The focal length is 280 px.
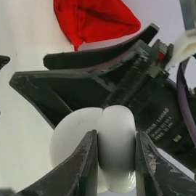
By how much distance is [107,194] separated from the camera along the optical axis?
0.875 metres

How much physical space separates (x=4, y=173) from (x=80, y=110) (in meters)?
0.197

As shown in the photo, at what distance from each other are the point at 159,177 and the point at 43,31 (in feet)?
1.491

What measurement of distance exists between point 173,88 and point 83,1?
46.6 centimetres

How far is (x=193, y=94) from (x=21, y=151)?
23.6cm

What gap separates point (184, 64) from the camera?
0.777 feet

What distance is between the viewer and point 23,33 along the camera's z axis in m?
0.412

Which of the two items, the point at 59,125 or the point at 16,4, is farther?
the point at 16,4

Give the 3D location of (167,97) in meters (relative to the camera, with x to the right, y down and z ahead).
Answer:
(0.058, 0.000, 0.232)

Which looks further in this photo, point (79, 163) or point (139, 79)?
point (139, 79)

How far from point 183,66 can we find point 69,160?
0.163m

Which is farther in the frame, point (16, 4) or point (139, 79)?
point (16, 4)

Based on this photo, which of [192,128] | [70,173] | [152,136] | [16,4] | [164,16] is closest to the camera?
[70,173]

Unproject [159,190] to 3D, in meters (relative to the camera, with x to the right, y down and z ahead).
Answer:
(0.017, 0.025, 0.076)

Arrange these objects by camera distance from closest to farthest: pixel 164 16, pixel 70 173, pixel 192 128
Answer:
1. pixel 70 173
2. pixel 192 128
3. pixel 164 16

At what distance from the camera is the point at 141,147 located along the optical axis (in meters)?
0.116

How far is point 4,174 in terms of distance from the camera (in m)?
0.321

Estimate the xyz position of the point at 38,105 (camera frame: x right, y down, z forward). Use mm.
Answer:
(-49, 6, 241)

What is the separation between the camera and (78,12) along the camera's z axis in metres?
0.642

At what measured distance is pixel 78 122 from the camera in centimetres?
16.2

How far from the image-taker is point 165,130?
9.22 inches

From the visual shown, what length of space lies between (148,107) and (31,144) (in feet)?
0.757

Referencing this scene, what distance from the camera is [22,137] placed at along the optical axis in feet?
1.252
